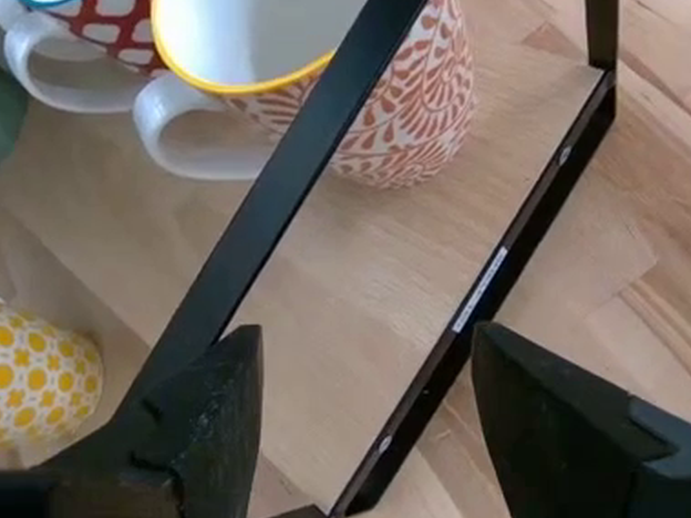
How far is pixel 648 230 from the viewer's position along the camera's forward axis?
24.8cm

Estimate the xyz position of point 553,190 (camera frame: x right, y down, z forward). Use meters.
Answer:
(0.087, -0.029, 0.253)

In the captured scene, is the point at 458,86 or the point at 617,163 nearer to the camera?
the point at 458,86

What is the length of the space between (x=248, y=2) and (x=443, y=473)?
0.200 meters

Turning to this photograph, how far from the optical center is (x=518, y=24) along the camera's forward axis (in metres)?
0.293

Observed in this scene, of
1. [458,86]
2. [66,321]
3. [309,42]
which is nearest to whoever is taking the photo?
[309,42]

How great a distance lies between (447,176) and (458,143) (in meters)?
0.015

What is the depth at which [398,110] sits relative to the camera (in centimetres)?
17.8

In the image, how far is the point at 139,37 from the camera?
0.212 m

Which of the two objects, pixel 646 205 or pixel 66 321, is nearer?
pixel 646 205

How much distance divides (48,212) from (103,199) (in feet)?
0.146

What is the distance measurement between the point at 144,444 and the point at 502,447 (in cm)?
5.6

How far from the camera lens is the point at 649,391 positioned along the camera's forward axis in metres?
0.234

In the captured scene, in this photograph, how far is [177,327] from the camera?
0.346 ft

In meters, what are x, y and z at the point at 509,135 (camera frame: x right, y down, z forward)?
(0.063, -0.048, 0.232)

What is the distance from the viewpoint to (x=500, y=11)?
0.981 feet

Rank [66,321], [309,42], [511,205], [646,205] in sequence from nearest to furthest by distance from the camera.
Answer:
[309,42] < [511,205] < [646,205] < [66,321]

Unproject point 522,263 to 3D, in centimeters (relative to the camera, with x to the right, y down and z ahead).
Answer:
(7.6, 0.2, 26.1)

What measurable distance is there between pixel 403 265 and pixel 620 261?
3.57 inches

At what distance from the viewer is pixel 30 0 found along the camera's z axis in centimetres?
20.5

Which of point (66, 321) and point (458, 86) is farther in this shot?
point (66, 321)

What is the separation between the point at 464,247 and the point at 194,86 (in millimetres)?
118

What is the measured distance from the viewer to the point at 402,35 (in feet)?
0.339
